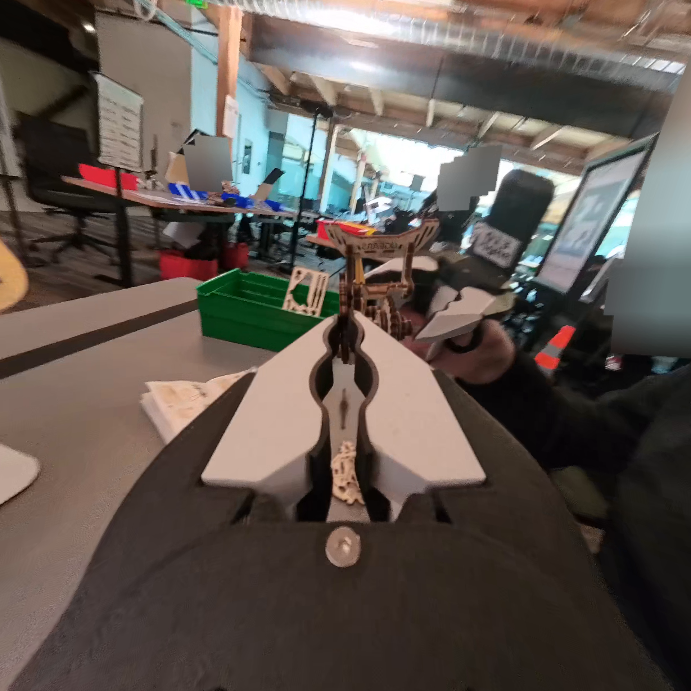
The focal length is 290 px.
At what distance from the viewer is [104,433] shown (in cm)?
34.1

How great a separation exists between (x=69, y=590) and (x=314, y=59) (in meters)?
5.005

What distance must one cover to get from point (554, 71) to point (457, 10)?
1236 millimetres

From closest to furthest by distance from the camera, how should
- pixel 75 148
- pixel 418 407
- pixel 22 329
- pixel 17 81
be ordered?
pixel 418 407
pixel 22 329
pixel 75 148
pixel 17 81

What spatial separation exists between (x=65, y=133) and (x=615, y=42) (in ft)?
16.022

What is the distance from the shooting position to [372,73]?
3.480 m

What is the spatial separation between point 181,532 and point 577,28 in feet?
15.664

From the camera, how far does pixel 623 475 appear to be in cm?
26.8

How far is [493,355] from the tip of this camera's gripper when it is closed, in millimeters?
212

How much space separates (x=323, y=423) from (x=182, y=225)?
155.84 inches

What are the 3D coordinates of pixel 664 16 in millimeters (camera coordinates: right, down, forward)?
(2915, -3007, 2652)

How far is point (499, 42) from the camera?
2.743m

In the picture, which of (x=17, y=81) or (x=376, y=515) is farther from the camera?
(x=17, y=81)

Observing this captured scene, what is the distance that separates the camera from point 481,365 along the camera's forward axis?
0.994 feet

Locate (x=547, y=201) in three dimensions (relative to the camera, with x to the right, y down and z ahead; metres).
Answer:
(0.157, -0.112, 0.226)

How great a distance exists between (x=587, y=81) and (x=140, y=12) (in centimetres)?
555.5

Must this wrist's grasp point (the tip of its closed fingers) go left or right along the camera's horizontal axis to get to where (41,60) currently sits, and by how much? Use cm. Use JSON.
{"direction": "left", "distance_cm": 504.1}

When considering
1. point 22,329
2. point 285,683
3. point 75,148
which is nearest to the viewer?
point 285,683

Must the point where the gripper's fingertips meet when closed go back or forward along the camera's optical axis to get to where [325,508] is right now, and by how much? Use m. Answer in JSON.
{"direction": "forward", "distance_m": 0.165}

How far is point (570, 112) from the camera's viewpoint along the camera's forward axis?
319.9 centimetres

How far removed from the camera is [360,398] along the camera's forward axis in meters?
0.525

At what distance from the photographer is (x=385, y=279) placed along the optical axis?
0.222 metres

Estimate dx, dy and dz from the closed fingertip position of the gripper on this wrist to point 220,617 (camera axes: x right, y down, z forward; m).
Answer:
(-0.018, 0.055, -0.110)

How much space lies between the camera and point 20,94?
4.694 metres

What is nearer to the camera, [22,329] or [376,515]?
[376,515]

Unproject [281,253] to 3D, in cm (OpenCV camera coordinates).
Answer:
(-100.6, -144.8, 456.5)

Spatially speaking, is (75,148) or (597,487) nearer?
(597,487)
